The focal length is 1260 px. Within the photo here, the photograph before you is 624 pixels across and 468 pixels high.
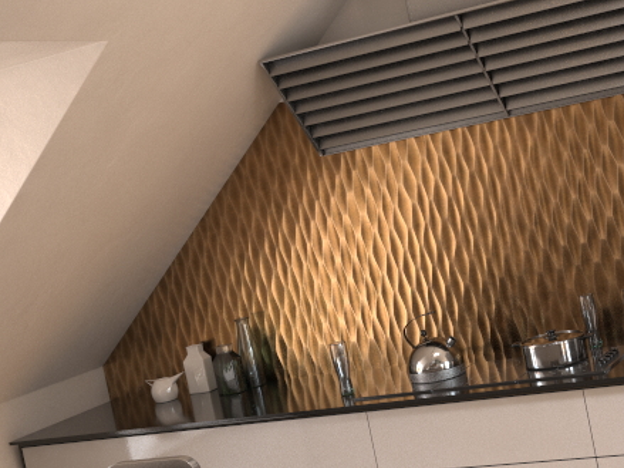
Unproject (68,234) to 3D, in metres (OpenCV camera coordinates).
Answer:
(-0.82, 0.00, 4.35)

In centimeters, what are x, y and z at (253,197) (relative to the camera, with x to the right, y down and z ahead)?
(-23, -15, 498)

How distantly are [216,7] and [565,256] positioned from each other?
1483 mm

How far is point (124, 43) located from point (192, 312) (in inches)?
67.4

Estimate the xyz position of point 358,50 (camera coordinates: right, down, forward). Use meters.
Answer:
(0.16, -0.63, 4.31)

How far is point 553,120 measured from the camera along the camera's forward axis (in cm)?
434

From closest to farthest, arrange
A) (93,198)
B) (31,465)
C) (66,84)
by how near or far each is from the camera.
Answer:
(66,84), (93,198), (31,465)

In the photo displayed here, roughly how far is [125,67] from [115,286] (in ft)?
4.41

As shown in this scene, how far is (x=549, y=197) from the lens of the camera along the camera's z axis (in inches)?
173

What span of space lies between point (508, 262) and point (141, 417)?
1.51 metres

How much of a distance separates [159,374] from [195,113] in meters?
1.39

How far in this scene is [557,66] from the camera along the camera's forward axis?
163 inches

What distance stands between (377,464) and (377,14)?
163 centimetres

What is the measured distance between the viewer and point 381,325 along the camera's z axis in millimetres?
4785

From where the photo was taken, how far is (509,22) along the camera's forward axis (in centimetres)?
408

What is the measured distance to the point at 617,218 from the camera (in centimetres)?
427

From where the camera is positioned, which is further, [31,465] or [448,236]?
[31,465]

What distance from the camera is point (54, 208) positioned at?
163 inches

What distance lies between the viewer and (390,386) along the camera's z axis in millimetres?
4339

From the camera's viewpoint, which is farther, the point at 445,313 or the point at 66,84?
the point at 445,313

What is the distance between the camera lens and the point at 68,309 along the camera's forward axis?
4.79m

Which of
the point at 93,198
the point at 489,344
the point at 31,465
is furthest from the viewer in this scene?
the point at 31,465

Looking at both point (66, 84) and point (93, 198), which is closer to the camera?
point (66, 84)
